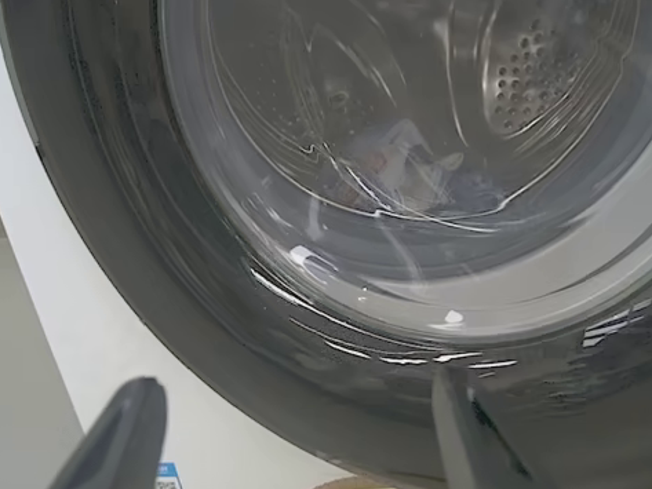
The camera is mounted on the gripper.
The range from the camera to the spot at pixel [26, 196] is 427mm.
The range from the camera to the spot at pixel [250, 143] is 422mm.
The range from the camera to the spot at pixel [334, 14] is 389mm.
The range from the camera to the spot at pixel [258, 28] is 393mm.
